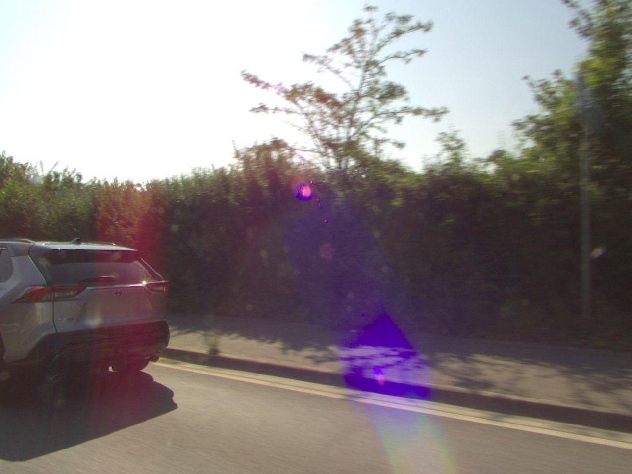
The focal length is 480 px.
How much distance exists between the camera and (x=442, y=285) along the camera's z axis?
821 centimetres

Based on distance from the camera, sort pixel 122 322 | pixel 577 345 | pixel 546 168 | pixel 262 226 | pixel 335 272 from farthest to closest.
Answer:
pixel 262 226, pixel 335 272, pixel 546 168, pixel 577 345, pixel 122 322

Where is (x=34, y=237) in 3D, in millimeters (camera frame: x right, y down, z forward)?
(-8632, 27, 15169)

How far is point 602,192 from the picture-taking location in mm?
6547

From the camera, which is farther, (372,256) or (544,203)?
(372,256)

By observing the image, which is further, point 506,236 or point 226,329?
point 226,329

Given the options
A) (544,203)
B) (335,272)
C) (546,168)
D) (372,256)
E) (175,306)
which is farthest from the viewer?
(335,272)

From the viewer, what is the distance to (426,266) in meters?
8.13

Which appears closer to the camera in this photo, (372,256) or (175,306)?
(175,306)

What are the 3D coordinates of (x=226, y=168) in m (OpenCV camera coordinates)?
(-2.06, -1.52, 11.32)

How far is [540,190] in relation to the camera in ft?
23.7

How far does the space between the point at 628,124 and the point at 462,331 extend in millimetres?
4115

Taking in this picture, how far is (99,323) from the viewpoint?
442 centimetres

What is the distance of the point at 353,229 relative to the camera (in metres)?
9.10

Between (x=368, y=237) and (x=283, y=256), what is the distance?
6.52ft

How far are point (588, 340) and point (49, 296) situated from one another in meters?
6.55

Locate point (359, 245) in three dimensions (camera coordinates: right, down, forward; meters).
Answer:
(0.83, 0.16, 9.12)

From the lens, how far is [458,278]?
790cm

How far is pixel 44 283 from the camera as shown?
473 cm

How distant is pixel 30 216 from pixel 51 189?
3241 mm

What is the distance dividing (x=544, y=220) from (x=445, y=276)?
1.80 meters

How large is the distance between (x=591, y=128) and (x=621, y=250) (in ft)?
5.71

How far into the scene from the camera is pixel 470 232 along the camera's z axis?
790 centimetres
